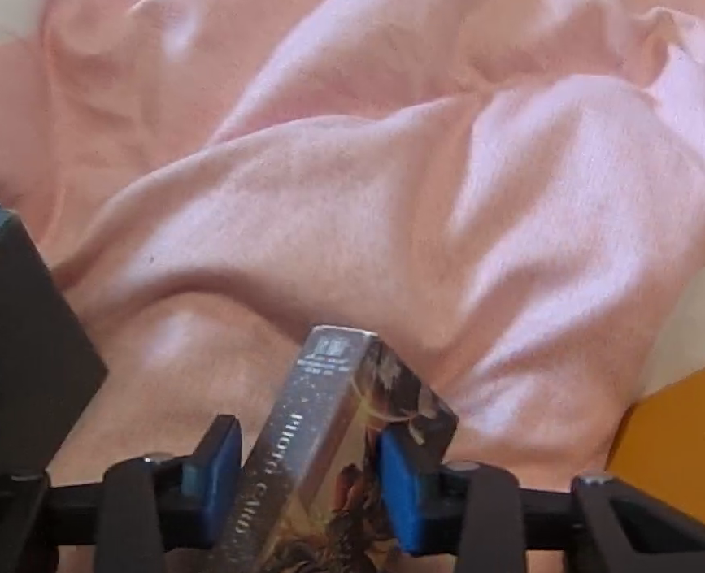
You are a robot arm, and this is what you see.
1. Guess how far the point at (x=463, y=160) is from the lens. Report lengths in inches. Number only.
8.6
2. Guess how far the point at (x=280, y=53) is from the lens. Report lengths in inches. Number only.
9.0
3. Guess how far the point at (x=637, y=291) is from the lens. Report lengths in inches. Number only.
7.5
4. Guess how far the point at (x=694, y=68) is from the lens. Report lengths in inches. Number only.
9.7
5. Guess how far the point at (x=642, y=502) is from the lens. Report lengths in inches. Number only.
3.1
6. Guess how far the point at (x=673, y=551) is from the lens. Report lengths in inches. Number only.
2.7
